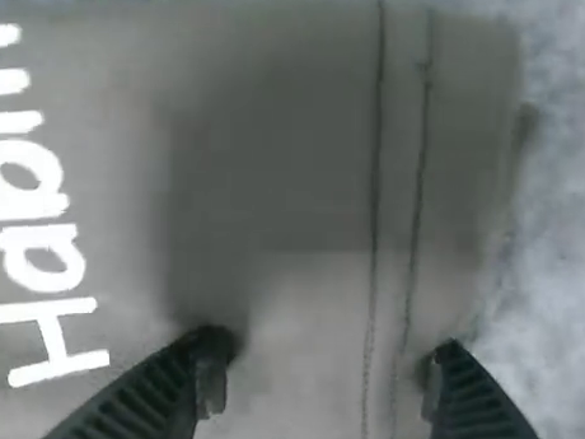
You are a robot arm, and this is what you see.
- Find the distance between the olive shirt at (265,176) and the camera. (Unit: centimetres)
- 10.2 cm
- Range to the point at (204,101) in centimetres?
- 9.5 cm
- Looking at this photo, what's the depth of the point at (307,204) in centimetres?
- 10.5 cm
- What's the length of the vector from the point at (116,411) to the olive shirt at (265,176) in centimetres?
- 4.8 cm
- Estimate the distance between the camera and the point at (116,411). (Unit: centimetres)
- 9.6 cm
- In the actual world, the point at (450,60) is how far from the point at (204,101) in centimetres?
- 3.9 cm
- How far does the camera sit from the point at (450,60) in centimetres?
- 9.2 cm
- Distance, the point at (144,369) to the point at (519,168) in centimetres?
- 7.8 cm
